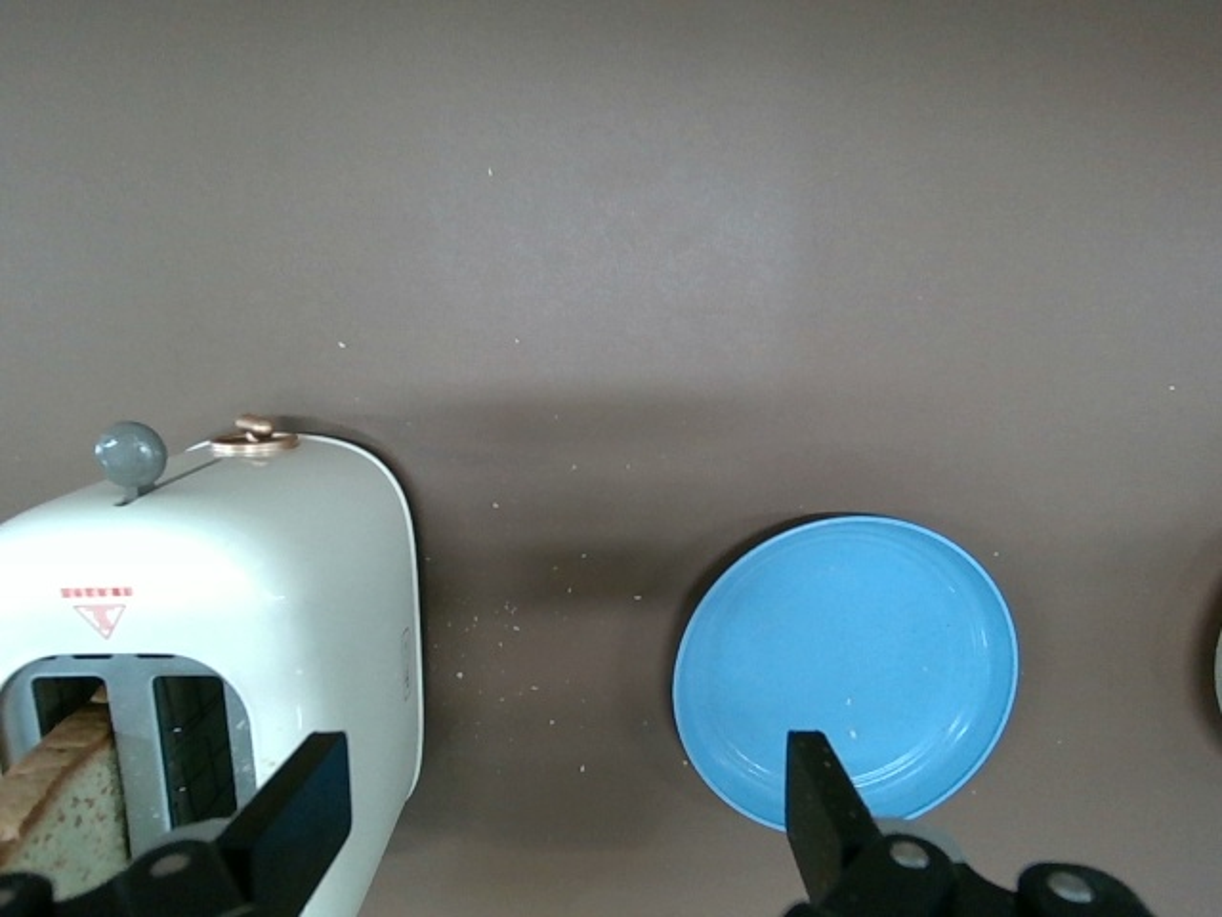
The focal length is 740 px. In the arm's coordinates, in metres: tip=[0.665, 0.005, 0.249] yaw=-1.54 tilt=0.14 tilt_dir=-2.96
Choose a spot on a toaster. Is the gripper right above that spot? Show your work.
Toaster: at (231, 591)
Going straight down, the gripper lands at: (588, 476)
Offset right in the picture ~ -0.122 m
Offset up in the picture ~ 0.001 m
Picture right, in the arm's axes = (cos(yaw), sin(yaw)) = (cos(-1.54), sin(-1.54)) = (0.031, -1.000)
Picture up, in the arm's axes = (-sin(yaw), cos(yaw)) = (1.000, 0.031)
Move = offset right * picture right + offset up * picture up = -0.122 * (0.031, -1.000) + 0.001 * (1.000, 0.031) = (-0.003, 0.122) m
Goal = tip + move = (0.665, 0.005) + (-0.003, 0.122) = (0.662, 0.127) m
Length of the move = sqrt((-0.003)**2 + 0.122**2) = 0.122 m
Lined up (within 0.02 m)? 0.122 >= 0.02, so no
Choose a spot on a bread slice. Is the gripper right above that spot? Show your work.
Bread slice: at (62, 793)
Going straight down, the gripper lands at: (588, 476)
Offset right in the picture ~ -0.173 m
Offset up in the picture ~ -0.059 m
Picture right, in the arm's axes = (cos(yaw), sin(yaw)) = (cos(-1.54), sin(-1.54)) = (0.031, -1.000)
Picture up, in the arm's axes = (-sin(yaw), cos(yaw)) = (1.000, 0.031)
Move = offset right * picture right + offset up * picture up = -0.173 * (0.031, -1.000) + (-0.059) * (1.000, 0.031) = (-0.064, 0.171) m
Goal = tip + move = (0.665, 0.005) + (-0.064, 0.171) = (0.601, 0.176) m
Length of the move = sqrt((-0.064)**2 + 0.171**2) = 0.183 m
Lined up (within 0.02 m)? 0.183 >= 0.02, so no
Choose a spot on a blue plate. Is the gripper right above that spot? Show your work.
Blue plate: at (854, 629)
Going straight down, the gripper lands at: (588, 476)
Offset right in the picture ~ 0.153 m
Offset up in the picture ~ -0.095 m
Picture right, in the arm's axes = (cos(yaw), sin(yaw)) = (cos(-1.54), sin(-1.54)) = (0.031, -1.000)
Picture up, in the arm's axes = (-sin(yaw), cos(yaw)) = (1.000, 0.031)
Move = offset right * picture right + offset up * picture up = 0.153 * (0.031, -1.000) + (-0.095) * (1.000, 0.031) = (-0.090, -0.156) m
Goal = tip + move = (0.665, 0.005) + (-0.090, -0.156) = (0.575, -0.151) m
Length of the move = sqrt((-0.090)**2 + (-0.156)**2) = 0.180 m
Lined up (within 0.02 m)? 0.180 >= 0.02, so no
